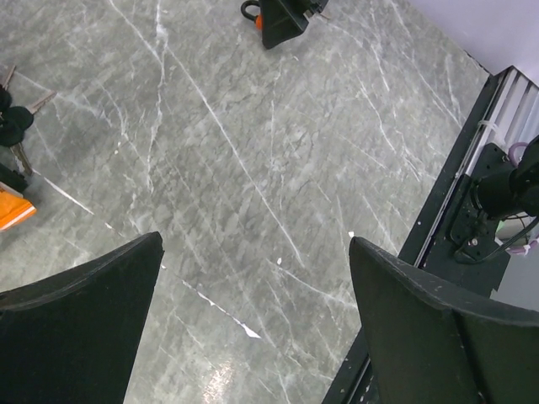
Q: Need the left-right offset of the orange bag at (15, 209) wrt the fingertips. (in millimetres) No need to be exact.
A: Probably 225 mm left.
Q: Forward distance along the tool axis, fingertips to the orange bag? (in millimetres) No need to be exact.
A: About 99 mm, forward only.
